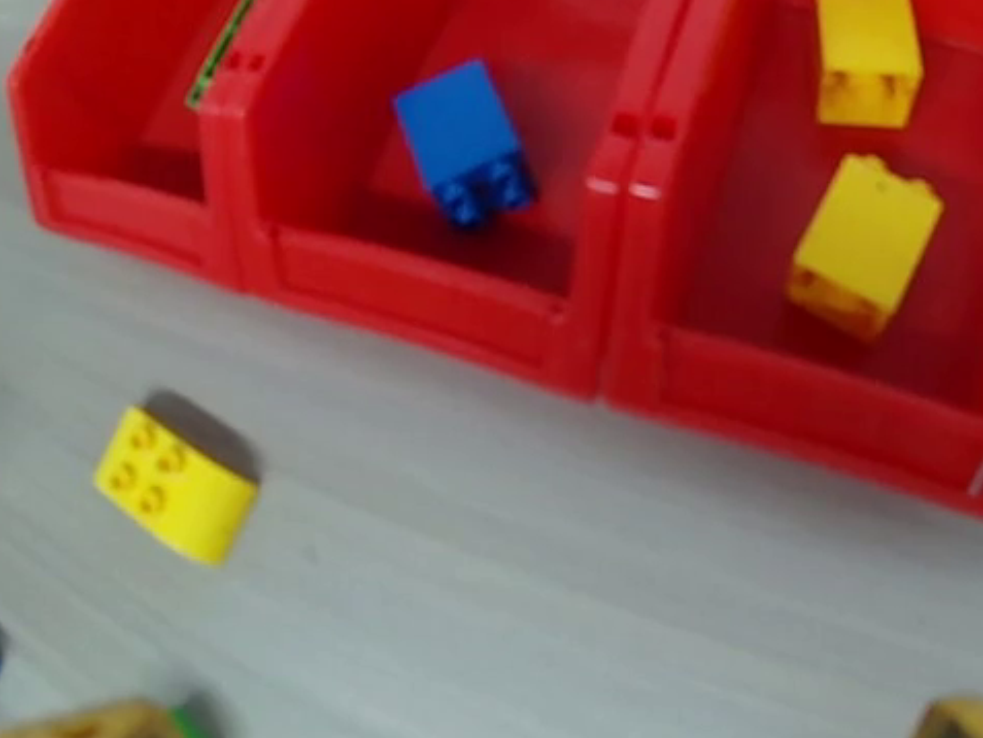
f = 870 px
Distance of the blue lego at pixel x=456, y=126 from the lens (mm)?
about 264 millimeters
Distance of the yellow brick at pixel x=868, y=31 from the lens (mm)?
about 248 millimeters
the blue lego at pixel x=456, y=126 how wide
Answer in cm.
about 3.2 centimeters
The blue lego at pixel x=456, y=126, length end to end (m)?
about 0.048 meters
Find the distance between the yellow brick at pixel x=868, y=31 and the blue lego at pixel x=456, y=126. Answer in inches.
about 5.3 inches
